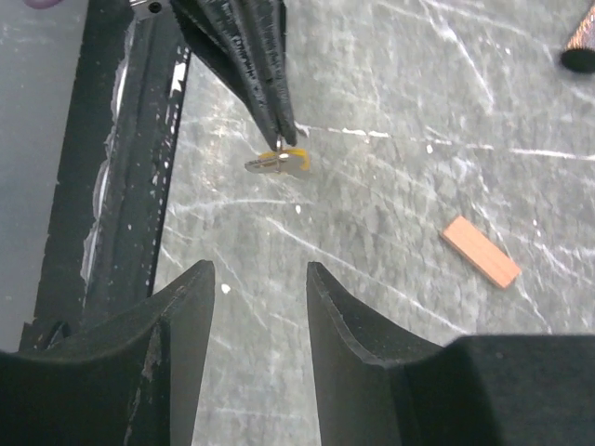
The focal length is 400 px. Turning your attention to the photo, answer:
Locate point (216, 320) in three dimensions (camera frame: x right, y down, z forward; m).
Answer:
(-0.081, 0.096, 0.396)

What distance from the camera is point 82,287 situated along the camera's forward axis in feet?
1.30

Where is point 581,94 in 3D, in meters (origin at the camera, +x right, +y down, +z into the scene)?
(0.279, -0.127, 0.411)

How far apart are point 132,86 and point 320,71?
19.8cm

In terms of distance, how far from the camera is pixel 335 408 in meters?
0.08

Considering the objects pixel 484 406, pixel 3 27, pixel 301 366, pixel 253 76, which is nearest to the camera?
pixel 484 406

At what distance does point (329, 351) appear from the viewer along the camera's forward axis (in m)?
0.09

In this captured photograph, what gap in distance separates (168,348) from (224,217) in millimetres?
325

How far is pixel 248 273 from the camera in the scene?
39.9 cm

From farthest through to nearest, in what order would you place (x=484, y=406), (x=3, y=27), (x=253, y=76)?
(x=3, y=27)
(x=253, y=76)
(x=484, y=406)

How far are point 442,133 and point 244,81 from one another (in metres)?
0.31

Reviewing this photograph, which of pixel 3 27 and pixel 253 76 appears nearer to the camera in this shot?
pixel 253 76

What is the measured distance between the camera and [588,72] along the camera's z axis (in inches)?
15.86

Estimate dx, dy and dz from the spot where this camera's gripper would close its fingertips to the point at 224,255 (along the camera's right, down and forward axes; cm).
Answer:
(-5.9, 1.4, 25.3)

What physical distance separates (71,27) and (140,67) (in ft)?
0.30

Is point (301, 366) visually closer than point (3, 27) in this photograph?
Yes

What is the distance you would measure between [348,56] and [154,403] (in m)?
0.41

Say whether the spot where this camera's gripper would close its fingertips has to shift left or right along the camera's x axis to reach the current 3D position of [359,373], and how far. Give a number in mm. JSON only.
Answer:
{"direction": "right", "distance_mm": 24}

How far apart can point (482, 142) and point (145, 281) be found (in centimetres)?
36.4

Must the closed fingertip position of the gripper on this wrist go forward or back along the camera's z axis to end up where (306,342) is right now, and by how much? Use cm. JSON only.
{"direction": "forward", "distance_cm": 24.5}

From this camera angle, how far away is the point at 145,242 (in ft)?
1.32

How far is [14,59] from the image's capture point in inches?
16.46

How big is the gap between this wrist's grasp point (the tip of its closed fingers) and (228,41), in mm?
84

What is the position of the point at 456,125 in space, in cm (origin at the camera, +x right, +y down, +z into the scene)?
(15.8, -9.7, 41.0)

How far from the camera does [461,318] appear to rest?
1.290 feet

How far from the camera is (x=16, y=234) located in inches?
15.80

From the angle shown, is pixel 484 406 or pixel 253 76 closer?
pixel 484 406
